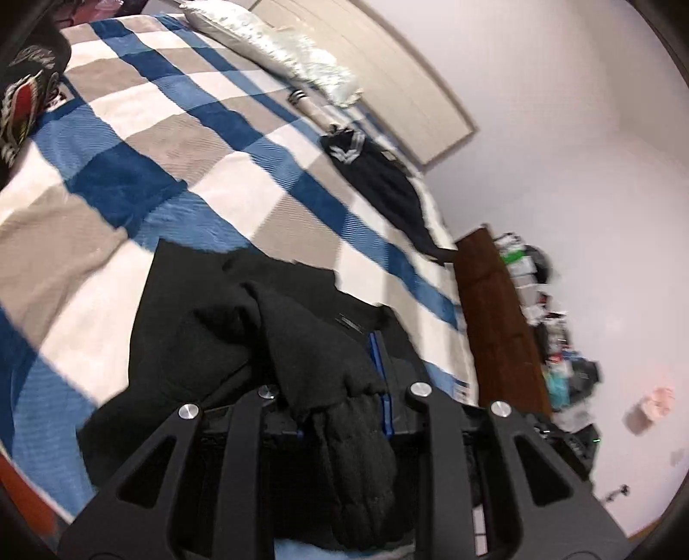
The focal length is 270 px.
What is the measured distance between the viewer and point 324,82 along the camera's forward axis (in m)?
1.151

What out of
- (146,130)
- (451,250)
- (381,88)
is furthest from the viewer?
(381,88)

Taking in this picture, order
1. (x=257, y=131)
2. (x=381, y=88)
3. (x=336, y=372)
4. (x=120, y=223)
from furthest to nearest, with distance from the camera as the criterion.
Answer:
(x=381, y=88), (x=257, y=131), (x=120, y=223), (x=336, y=372)

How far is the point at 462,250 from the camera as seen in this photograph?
147.8 cm

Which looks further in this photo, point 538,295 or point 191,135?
point 538,295

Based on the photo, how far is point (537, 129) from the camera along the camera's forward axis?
1.383 metres

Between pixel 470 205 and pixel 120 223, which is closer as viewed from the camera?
pixel 120 223

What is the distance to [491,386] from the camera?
905 millimetres

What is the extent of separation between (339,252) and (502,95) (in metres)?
1.862

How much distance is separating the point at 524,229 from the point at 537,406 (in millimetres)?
1533

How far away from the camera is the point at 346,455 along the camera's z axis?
2.58 inches

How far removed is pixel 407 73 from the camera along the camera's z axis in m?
1.316

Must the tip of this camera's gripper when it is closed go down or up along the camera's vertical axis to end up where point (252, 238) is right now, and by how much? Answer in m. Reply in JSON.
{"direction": "up", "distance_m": 0.095}

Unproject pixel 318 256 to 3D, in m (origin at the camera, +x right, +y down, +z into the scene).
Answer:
(-0.044, -0.040, 0.491)

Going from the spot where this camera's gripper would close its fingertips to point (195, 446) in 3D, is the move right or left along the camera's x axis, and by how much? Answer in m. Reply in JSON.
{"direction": "left", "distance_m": 0.041}

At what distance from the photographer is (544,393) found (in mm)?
702

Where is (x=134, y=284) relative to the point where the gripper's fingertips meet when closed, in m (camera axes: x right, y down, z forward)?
(-0.215, -0.028, 0.081)

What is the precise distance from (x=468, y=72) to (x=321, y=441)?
2.052 m

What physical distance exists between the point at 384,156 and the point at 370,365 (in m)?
0.830

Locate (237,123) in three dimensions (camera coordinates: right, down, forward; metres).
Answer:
(-0.242, -0.358, 0.502)

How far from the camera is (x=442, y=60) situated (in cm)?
121.6

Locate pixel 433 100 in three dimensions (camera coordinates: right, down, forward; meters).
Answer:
(0.626, -1.211, 1.430)

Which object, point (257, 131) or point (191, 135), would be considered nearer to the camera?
point (191, 135)

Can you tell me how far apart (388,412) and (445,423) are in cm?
1.9

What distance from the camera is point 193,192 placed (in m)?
0.331

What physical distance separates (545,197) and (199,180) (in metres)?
2.439

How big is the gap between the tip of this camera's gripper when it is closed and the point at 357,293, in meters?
0.392
